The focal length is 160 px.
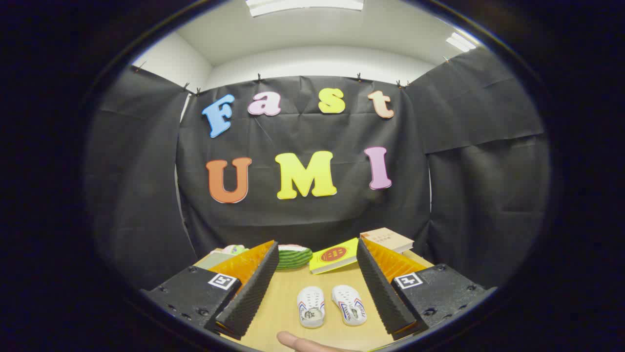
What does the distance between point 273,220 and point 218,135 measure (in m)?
0.742

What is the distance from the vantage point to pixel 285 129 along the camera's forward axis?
0.898 metres

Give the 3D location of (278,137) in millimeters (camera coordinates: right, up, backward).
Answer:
(-230, 275, -895)

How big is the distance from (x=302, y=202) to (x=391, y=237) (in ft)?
1.748

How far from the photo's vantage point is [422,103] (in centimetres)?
82.0

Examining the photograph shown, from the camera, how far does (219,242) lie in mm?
814

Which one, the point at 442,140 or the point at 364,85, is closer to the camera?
the point at 442,140

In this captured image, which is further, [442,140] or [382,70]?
[382,70]

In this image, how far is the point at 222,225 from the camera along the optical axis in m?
0.828

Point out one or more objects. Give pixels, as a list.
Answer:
- wooden table (278, 303)

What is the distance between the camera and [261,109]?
2.913 ft

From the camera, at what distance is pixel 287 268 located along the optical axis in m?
0.573

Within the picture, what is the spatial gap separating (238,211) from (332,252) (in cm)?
60.6

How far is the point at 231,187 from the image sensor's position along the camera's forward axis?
0.862 m

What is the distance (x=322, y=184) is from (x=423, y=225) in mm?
818

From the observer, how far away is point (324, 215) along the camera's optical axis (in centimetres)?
88.2

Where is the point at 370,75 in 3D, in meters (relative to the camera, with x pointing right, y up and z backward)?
(0.436, 0.961, -0.957)
